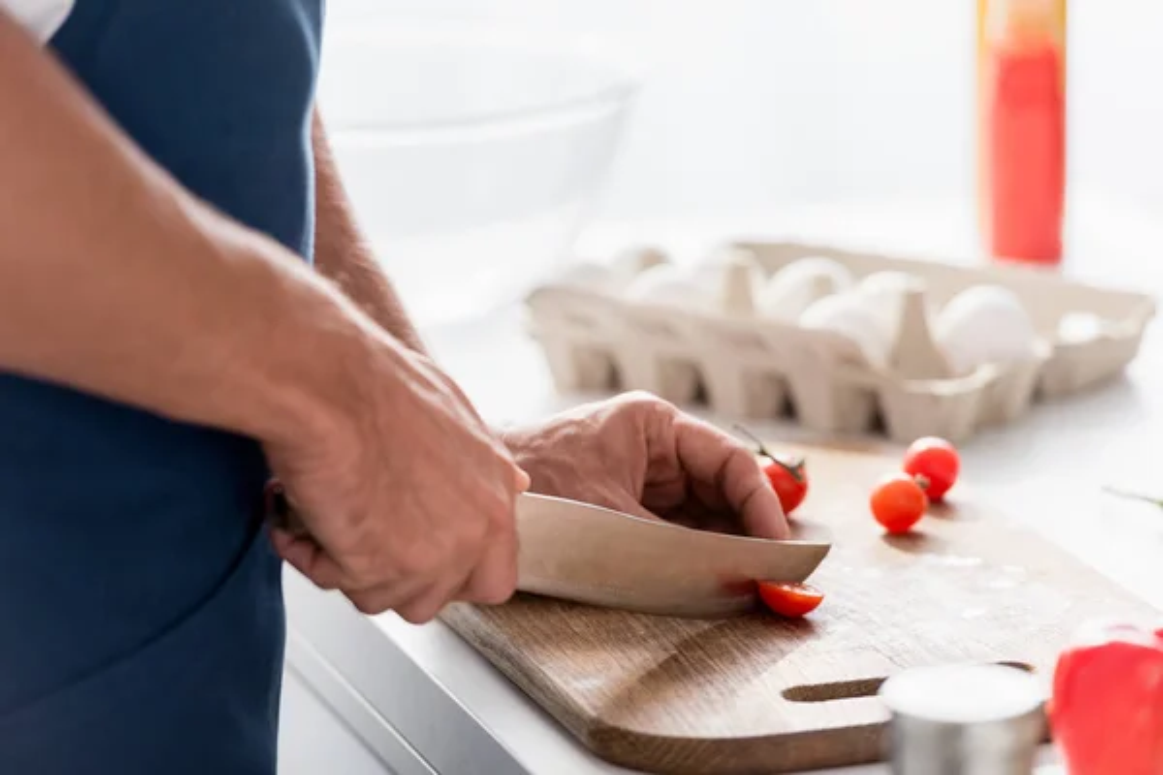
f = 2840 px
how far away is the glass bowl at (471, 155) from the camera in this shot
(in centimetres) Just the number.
158.7
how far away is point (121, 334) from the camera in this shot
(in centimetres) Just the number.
101.1
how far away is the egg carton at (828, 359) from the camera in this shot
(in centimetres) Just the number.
152.4
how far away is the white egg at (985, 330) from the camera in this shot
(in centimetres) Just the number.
154.7
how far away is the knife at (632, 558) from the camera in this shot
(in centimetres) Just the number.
122.5
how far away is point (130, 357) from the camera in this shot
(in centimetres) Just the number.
101.8
